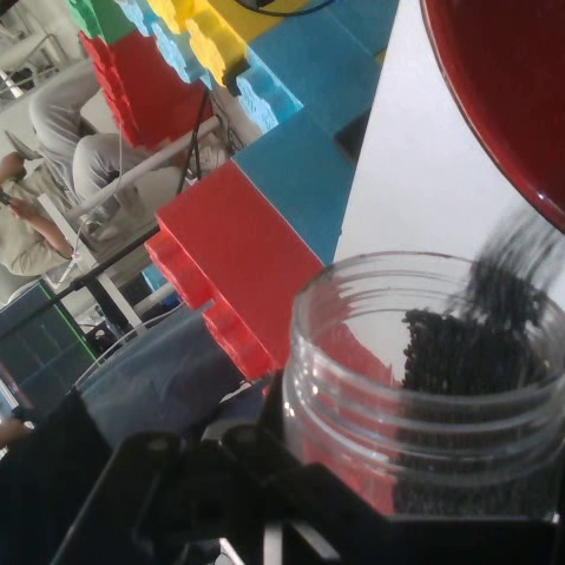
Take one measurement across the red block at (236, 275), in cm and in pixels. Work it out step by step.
True size ≈ 18.4 cm
Edge pixels: (197, 307), (293, 230)
Size in pixels = √((293 − 197)² + (307 − 230)²) = 123 px
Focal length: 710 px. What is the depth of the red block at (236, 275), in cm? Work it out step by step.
Depth = focal length × true size ÷ size in pixels = 710 × 18.4 ÷ 123 = 106.2 cm
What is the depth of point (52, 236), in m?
2.706
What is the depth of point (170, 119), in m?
2.368
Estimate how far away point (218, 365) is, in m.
1.169
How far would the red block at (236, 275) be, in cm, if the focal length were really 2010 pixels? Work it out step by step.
Depth = focal length × true size ÷ size in pixels = 2010 × 18.4 ÷ 123 = 300.7 cm
